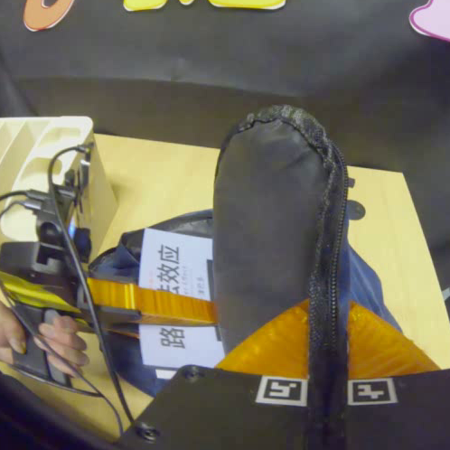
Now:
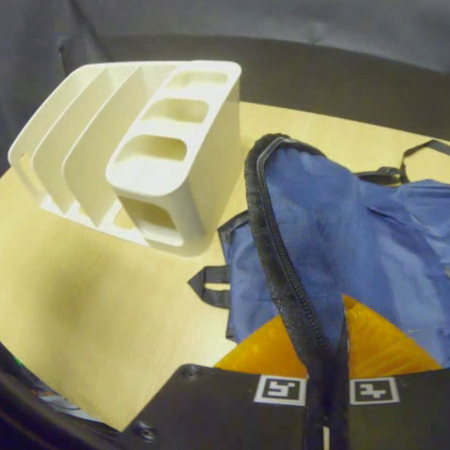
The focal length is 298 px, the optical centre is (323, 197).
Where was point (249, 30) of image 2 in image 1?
[121, 71]
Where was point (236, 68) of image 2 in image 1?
[88, 122]
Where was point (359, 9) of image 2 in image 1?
[213, 40]
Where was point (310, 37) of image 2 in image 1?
[172, 73]
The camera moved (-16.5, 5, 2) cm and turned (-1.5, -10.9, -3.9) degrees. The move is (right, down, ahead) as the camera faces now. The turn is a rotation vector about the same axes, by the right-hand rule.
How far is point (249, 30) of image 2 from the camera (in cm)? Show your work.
In image 1: (121, 71)
Lens distortion: too large to triangulate
Estimated depth ≈ 54.6 cm
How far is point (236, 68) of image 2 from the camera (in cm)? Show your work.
In image 1: (88, 122)
Lens distortion: too large to triangulate
Estimated depth ≈ 38.5 cm
